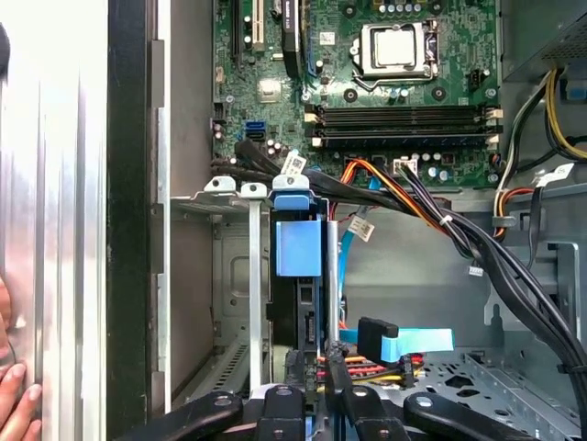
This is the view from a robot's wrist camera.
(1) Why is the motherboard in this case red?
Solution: It isn't red, the motherboard is green.
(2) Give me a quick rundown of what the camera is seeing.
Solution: It's looking down into an open desktop computer case, with a green motherboard at the top and bundles of cables running down the right side. A metal bay with a blue plastic latch sits in the middle, and black gripper parts show at the bottom edge. Someone's fingers are at the lower left, by a shiny ribbed metal surface.
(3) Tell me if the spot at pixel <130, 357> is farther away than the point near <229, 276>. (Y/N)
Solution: N
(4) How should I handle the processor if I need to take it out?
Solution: Release the lever, lift by its edges
